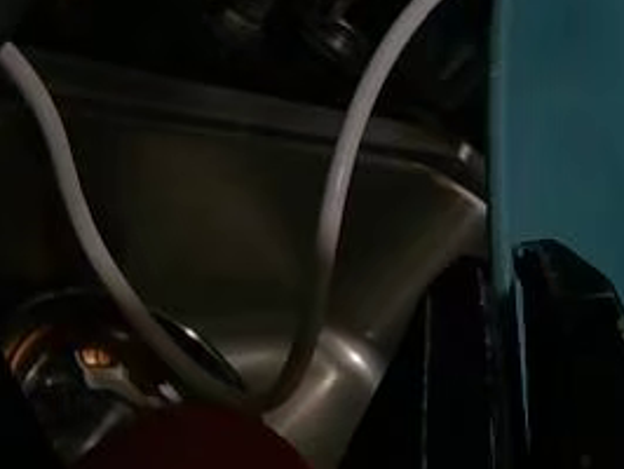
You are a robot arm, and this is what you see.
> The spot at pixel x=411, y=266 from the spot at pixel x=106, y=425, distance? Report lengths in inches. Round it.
11 inches
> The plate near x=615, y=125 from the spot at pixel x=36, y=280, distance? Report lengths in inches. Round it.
15 inches
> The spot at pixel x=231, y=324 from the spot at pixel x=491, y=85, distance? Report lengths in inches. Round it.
22 inches
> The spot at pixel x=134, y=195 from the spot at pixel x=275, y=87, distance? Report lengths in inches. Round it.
5 inches
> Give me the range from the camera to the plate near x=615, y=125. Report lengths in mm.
207 millimeters
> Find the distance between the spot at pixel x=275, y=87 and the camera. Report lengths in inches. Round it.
24 inches
